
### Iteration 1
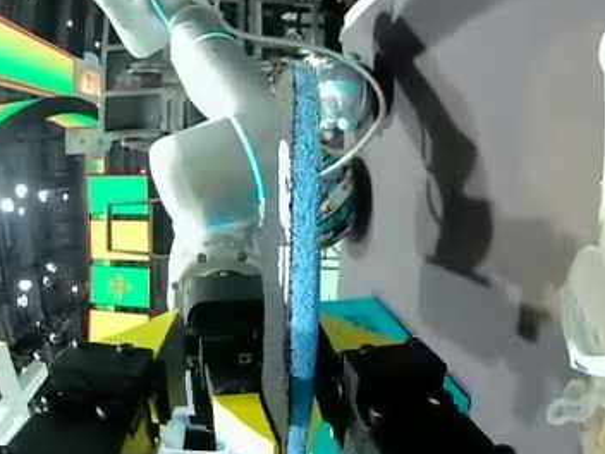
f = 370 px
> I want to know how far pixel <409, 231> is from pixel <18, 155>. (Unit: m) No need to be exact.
6.2 meters
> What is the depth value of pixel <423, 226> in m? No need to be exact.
0.5 meters

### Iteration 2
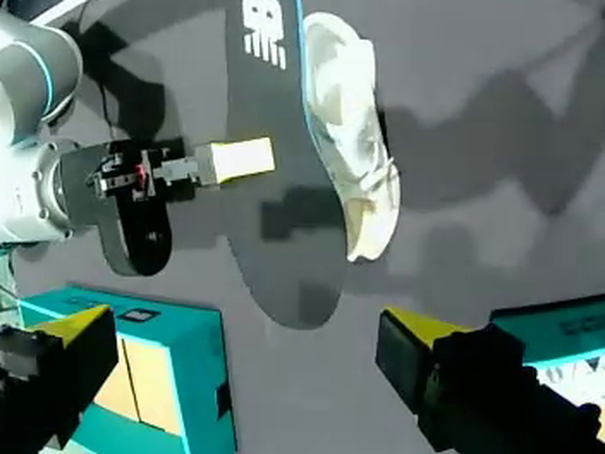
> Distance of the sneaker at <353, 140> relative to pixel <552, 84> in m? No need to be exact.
0.3 meters
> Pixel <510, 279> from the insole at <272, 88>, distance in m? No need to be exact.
0.4 meters
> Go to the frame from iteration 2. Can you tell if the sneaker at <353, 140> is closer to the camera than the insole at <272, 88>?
no

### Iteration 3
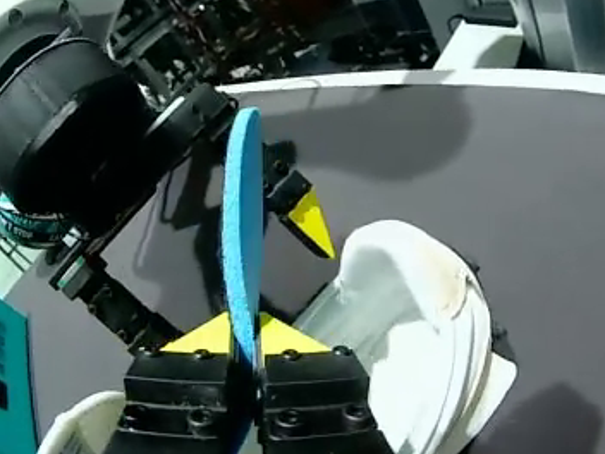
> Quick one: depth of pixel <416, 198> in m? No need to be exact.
0.3 meters
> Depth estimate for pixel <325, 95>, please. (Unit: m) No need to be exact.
0.5 meters
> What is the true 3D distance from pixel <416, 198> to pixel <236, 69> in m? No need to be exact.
2.8 meters
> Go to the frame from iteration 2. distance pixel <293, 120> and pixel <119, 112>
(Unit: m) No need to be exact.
0.5 meters
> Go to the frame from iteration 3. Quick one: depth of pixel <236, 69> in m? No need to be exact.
2.7 meters
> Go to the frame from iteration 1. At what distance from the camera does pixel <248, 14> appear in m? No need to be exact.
2.0 meters
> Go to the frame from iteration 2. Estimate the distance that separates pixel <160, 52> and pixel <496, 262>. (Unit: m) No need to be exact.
0.6 meters
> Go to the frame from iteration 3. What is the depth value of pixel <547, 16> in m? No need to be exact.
0.4 meters
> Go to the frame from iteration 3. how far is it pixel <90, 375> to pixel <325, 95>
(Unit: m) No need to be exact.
0.5 meters
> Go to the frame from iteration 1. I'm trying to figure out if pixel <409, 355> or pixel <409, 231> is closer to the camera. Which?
pixel <409, 355>
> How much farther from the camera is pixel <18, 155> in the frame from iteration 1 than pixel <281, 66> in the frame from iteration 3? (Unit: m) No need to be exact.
1.7 meters
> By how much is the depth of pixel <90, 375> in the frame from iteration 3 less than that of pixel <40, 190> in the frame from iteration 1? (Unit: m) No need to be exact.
4.9 meters
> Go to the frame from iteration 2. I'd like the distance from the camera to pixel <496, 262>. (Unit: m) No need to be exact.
0.4 meters
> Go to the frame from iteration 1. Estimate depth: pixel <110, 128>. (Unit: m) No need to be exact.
2.0 meters
